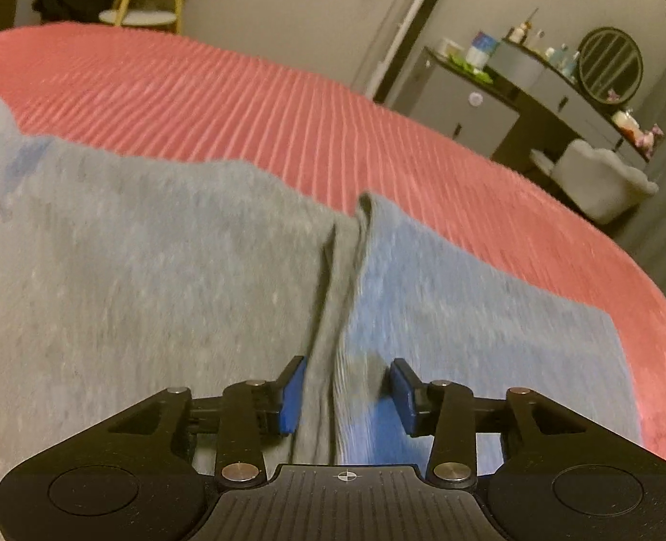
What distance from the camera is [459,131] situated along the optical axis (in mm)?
1272

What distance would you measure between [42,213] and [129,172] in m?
0.059

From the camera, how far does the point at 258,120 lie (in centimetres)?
31.7

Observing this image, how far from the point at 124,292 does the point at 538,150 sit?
1.623m

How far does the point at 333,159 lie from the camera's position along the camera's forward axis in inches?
12.25

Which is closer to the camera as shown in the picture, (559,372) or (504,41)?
(559,372)

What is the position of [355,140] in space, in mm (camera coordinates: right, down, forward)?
(22, -134, 351)

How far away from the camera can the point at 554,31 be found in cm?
115.5

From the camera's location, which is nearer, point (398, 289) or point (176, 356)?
point (176, 356)

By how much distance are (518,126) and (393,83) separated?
0.560 metres

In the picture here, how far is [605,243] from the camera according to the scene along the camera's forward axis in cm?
52.3

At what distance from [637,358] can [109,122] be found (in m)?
0.616

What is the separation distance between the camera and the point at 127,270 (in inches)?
5.77

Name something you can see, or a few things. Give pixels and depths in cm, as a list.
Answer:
- cloth (339, 300): 16.1 cm
- red ribbed bedspread (248, 103): 33.5 cm
- dresser (479, 107): 118.9 cm
- pale chair (594, 185): 109.1 cm

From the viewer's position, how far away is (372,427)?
128 millimetres

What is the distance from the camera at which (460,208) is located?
344mm

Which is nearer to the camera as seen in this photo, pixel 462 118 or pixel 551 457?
pixel 551 457

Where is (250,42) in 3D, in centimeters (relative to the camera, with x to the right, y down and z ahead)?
(-42.9, -116.3, 152.1)
